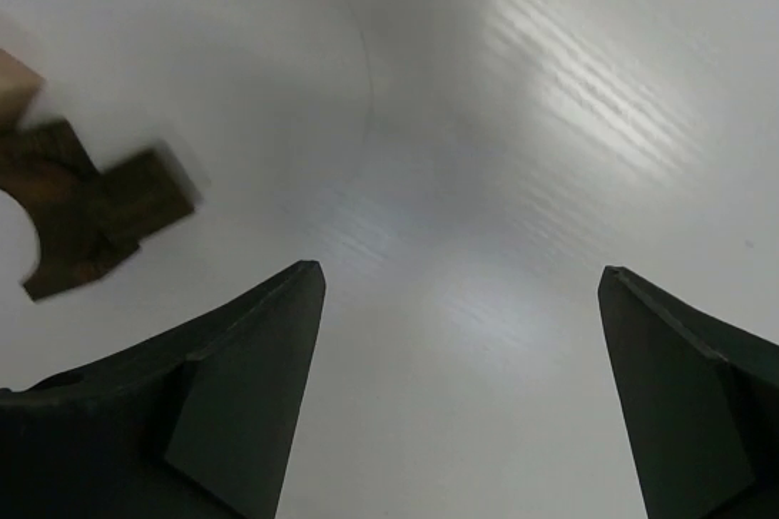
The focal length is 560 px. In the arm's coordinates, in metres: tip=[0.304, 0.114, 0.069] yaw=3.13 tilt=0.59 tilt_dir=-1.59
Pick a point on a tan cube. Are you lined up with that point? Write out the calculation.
Tan cube: pixel (20, 83)
Where the gripper would land: (456, 195)
Gap right in the picture ≈ -0.158 m
Gap up in the picture ≈ 0.047 m
Picture right, in the arm's axes = (cos(yaw), sin(yaw)) = (cos(3.13), sin(3.13)) = (-1.000, 0.012)
Picture up, in the arm's axes = (-sin(yaw), cos(yaw)) = (-0.012, -1.000)
Move = gap right × picture right + gap up × picture up = -0.158 × (-1.000, 0.012) + 0.047 × (-0.012, -1.000) = (0.157, -0.049) m
Target = tip + move = (0.304, 0.114) + (0.157, -0.049) = (0.461, 0.065) m
Length of the move = √(0.157² + (-0.049)²) = 0.164 m
Lined up (within 0.02 m)? 0.164 ≥ 0.02, so no
